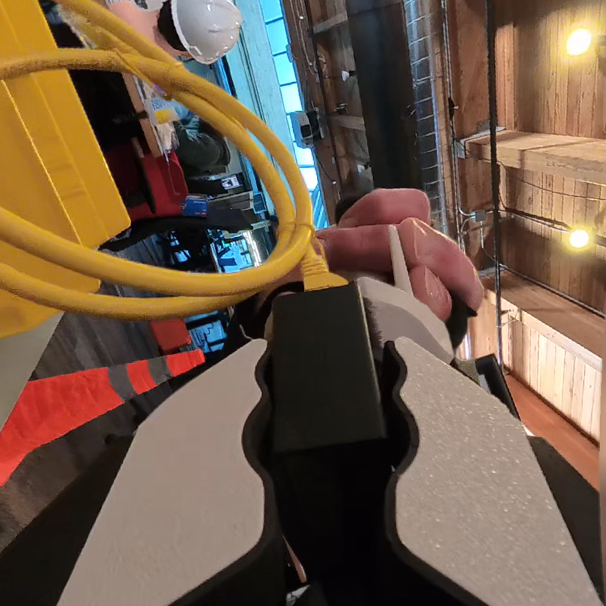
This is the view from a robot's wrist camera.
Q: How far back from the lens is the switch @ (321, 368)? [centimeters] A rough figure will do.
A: Maybe 11 cm.
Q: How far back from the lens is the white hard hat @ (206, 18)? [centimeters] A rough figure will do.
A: Maybe 172 cm.
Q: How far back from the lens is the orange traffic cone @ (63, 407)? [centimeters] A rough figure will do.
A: Maybe 147 cm.
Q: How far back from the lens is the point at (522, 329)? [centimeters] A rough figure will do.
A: Maybe 448 cm.
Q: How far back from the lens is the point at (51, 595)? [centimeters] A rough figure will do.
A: Maybe 6 cm.
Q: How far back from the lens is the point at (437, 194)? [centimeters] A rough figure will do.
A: Maybe 422 cm.
